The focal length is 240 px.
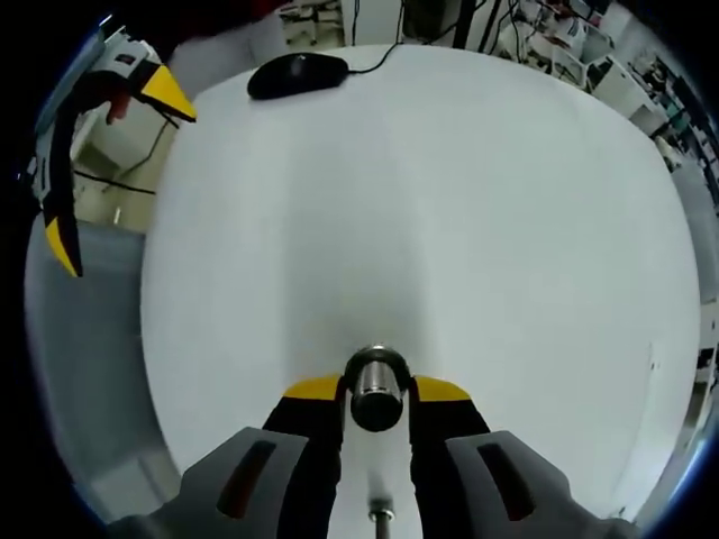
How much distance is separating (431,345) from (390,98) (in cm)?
21.7

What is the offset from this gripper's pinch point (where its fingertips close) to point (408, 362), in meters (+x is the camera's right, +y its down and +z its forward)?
(0.021, -0.008, 0.013)

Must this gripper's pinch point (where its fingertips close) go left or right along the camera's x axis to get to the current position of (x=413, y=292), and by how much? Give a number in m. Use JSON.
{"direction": "right", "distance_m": 0.025}

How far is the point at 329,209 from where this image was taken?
16.0 centimetres

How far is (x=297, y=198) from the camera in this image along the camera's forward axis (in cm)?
16.2

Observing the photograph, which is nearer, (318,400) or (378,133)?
(318,400)

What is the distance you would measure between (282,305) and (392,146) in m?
0.145

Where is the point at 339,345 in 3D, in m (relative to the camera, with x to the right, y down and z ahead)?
(-0.017, 0.044, 0.142)

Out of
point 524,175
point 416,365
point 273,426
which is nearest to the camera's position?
point 273,426

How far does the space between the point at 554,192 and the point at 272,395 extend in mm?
283

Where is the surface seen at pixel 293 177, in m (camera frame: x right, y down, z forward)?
(-0.056, -0.074, 0.166)

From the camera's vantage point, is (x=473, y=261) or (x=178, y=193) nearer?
(x=473, y=261)

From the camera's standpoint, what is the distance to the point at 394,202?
159mm

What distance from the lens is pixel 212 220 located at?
6.42 inches

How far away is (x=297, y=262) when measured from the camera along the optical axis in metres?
0.153

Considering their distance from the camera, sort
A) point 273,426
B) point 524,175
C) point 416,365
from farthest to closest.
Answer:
point 524,175 → point 416,365 → point 273,426

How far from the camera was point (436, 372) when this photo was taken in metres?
0.137

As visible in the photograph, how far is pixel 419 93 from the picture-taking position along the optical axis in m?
0.182

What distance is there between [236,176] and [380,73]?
18.6cm

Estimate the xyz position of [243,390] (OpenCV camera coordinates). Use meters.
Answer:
(-0.088, 0.081, 0.138)

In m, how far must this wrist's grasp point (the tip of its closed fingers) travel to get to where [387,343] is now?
0.027

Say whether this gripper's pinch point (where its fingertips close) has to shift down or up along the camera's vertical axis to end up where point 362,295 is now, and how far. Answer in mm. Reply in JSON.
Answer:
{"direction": "up", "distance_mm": 49}

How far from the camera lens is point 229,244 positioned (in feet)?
0.519

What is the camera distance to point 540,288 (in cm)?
14.4

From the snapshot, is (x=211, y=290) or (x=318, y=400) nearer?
(x=318, y=400)

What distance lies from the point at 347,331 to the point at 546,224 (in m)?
0.178

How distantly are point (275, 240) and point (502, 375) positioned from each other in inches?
7.22
